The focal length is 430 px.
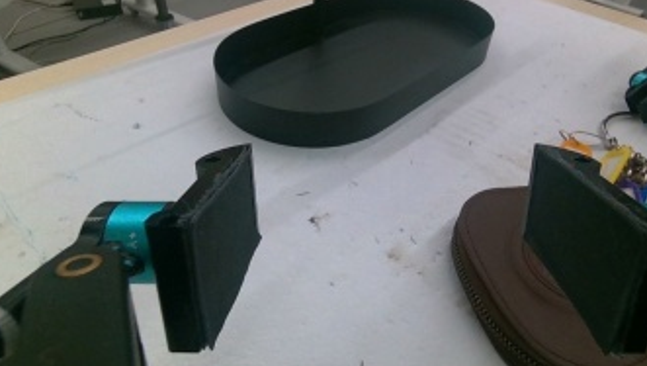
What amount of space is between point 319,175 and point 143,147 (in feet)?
0.401

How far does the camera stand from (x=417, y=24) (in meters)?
0.458

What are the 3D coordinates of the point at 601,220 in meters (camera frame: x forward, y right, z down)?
(0.078, 0.054, 0.007)

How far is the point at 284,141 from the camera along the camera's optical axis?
0.300 meters

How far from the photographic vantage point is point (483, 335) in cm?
20.2

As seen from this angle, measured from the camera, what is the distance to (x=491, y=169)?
0.947 feet

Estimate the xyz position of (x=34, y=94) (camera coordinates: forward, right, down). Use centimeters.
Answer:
(34.1, -22.3, -6.8)

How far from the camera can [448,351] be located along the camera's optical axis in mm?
196

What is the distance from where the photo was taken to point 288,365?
0.630ft

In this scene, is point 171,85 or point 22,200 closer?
point 22,200

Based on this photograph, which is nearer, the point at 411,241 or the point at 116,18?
the point at 411,241

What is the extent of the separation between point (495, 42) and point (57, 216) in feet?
1.374

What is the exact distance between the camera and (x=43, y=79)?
0.372 metres

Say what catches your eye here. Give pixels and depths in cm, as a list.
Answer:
- pouch (497, 265): 19.8 cm

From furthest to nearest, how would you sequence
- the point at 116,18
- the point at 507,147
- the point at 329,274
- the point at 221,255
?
the point at 116,18, the point at 507,147, the point at 329,274, the point at 221,255

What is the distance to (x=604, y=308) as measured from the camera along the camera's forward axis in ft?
0.255

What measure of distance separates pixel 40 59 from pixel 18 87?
1552mm

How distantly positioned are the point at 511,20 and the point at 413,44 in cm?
15.0
